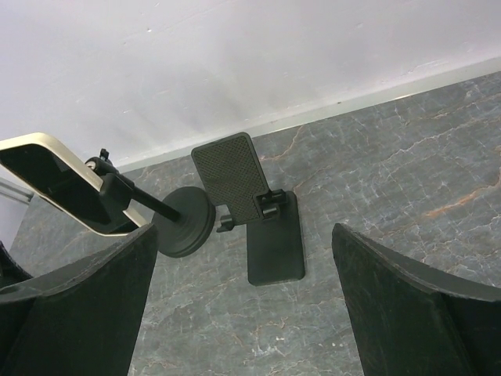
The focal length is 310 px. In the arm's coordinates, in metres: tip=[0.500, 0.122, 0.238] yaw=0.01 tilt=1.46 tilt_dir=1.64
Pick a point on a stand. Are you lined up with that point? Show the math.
Stand: at (251, 210)
Where the gripper would land if lowered vertically: (342, 312)
Gap right in the image ≈ -0.061 m
Gap up in the image ≈ 0.095 m
Image right, in the arm's axes = (cos(yaw), sin(yaw)) = (cos(0.01), sin(0.01)) = (1.000, 0.010)
Image up, in the arm's axes = (-sin(yaw), cos(yaw)) = (-0.010, 1.000)
Move = gap right * image right + gap up * image up = -0.061 * (1.000, 0.010) + 0.095 * (-0.010, 1.000) = (-0.062, 0.094) m
Target = tip + move = (0.500, 0.122) + (-0.062, 0.094) = (0.438, 0.216) m
Length of the move = sqrt((-0.062)^2 + 0.094^2) = 0.113 m
Lined up (within 0.02 m)? 0.113 >= 0.02, so no
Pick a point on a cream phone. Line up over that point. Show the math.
Cream phone: at (55, 184)
Where the gripper would land if lowered vertically: (342, 312)
Gap right in the image ≈ -0.208 m
Gap up in the image ≈ 0.099 m
Image right, in the arm's axes = (cos(yaw), sin(yaw)) = (cos(0.01), sin(0.01)) = (1.000, 0.010)
Image up, in the arm's axes = (-sin(yaw), cos(yaw)) = (-0.010, 1.000)
Move = gap right * image right + gap up * image up = -0.208 * (1.000, 0.010) + 0.099 * (-0.010, 1.000) = (-0.209, 0.097) m
Target = tip + move = (0.500, 0.122) + (-0.209, 0.097) = (0.291, 0.219) m
Length of the move = sqrt((-0.209)^2 + 0.097^2) = 0.230 m
Lined up before the move (within 0.02 m)? 0.230 >= 0.02, so no
